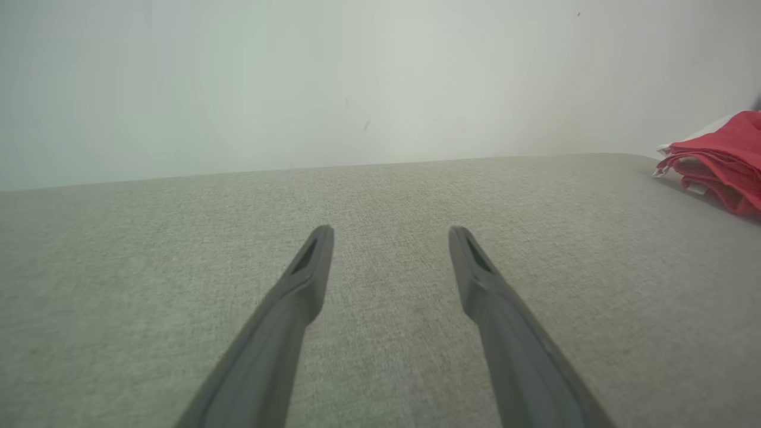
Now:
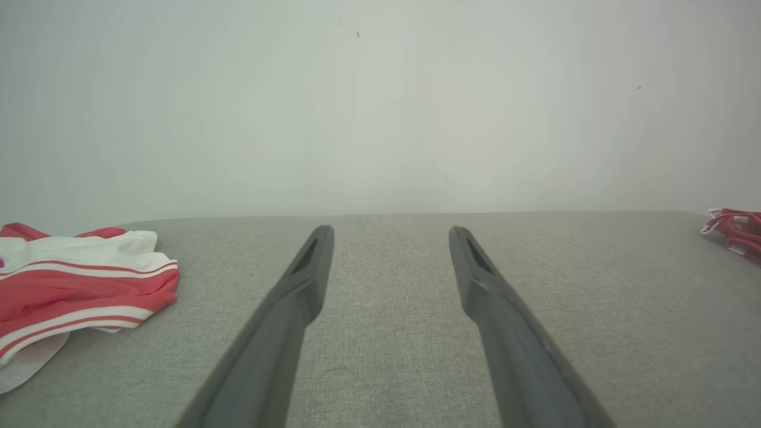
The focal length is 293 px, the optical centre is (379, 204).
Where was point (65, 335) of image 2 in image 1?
out of view
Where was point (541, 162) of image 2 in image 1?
[475, 106]
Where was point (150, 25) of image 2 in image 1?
out of view
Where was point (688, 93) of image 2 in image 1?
[621, 29]
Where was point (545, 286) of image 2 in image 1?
[501, 249]
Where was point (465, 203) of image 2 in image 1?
[392, 158]
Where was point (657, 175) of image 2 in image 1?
[588, 121]
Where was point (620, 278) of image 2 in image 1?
[595, 226]
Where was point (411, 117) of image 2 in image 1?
[312, 41]
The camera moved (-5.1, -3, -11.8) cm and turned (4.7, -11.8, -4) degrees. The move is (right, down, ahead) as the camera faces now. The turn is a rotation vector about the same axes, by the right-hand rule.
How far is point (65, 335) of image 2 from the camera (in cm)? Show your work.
In image 1: out of view, so can't triangulate
Estimated depth ~ 20.7 cm
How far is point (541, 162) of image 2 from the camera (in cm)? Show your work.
In image 1: (475, 106)
Lens distortion: small
Without the rotation = (475, 106) rotated by (-4.7, 11.8, 4) degrees = (551, 134)
Disparity in y = 134 - 162 = -28 px
Pixels from centre = 134 - 204 = -70 px
Depth = (focal length * move down - pixels from centre * move ahead) / disparity = (293 * (-3) - (-70) * (-11.8)) / (-28) = (-879 - 826) / (-28) = -1705 / (-28) = 60.9 cm
